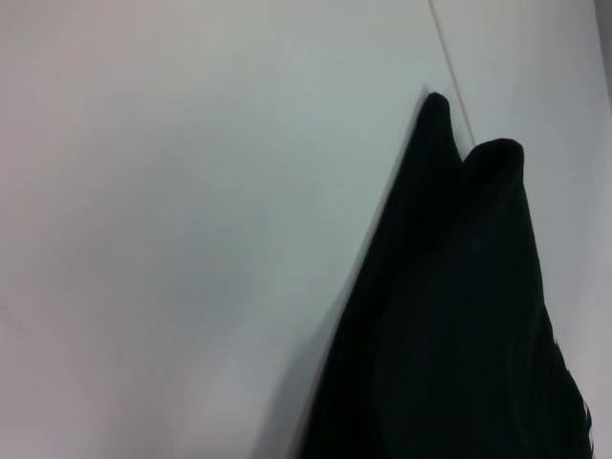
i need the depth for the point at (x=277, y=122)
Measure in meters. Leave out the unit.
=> 0.194
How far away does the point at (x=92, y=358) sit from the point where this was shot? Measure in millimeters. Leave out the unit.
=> 130
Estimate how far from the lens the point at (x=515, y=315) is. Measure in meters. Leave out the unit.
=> 0.326
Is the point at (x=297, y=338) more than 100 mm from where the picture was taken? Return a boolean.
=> True
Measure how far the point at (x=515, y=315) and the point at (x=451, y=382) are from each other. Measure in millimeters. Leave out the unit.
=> 85
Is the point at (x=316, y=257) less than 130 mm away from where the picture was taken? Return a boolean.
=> False
